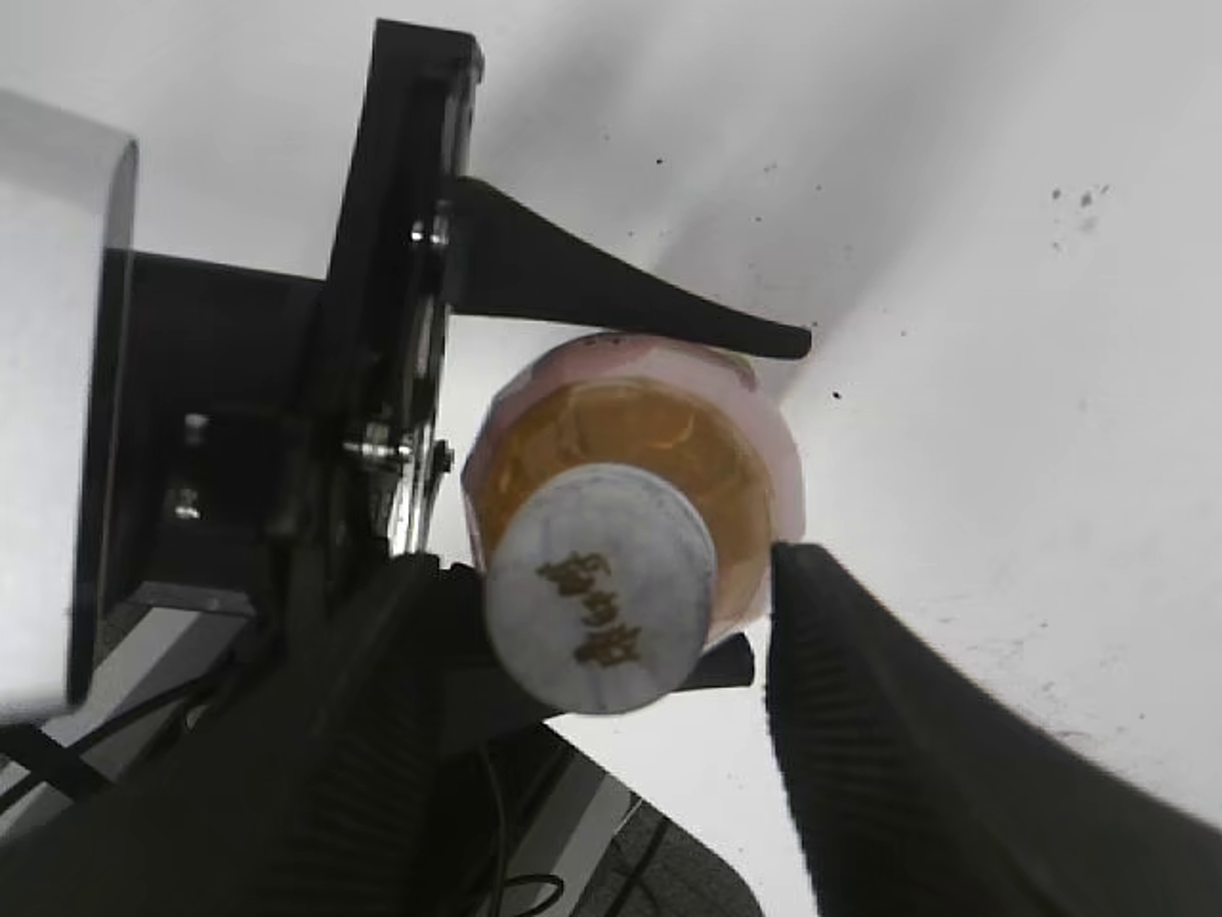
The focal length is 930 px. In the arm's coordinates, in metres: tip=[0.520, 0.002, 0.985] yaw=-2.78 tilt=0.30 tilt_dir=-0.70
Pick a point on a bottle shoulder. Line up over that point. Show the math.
Bottle shoulder: at (650, 430)
Going straight down, the gripper lands at: (606, 619)
Offset right in the image ≈ 0.003 m
Offset up in the image ≈ 0.020 m
Image right, in the arm's axes = (cos(yaw), sin(yaw)) = (cos(-2.78), sin(-2.78)) = (-0.935, -0.354)
Image up, in the arm's axes = (-sin(yaw), cos(yaw)) = (0.354, -0.935)
Move = offset right * image right + offset up * image up = 0.003 * (-0.935, -0.354) + 0.020 * (0.354, -0.935) = (0.004, -0.020) m
Goal = tip + move = (0.520, 0.002) + (0.004, -0.020) = (0.524, -0.018) m
Length of the move = sqrt(0.004^2 + (-0.020)^2) = 0.02040 m
Lined up to begin with (within 0.02 m)? 0.02040 >= 0.02, so no
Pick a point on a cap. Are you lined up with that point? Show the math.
Cap: at (596, 591)
Going straight down, the gripper lands at: (606, 619)
Offset right in the image ≈ 0.000 m
Offset up in the image ≈ 0.006 m
Image right, in the arm's axes = (cos(yaw), sin(yaw)) = (cos(-2.78), sin(-2.78)) = (-0.935, -0.354)
Image up, in the arm's axes = (-sin(yaw), cos(yaw)) = (0.354, -0.935)
Move = offset right * image right + offset up * image up = 0.000 * (-0.935, -0.354) + 0.006 * (0.354, -0.935) = (0.002, -0.006) m
Goal = tip + move = (0.520, 0.002) + (0.002, -0.006) = (0.522, -0.004) m
Length of the move = sqrt(0.002^2 + (-0.006)^2) = 0.006 m
Lined up (within 0.02 m)? 0.006 < 0.02, so yes
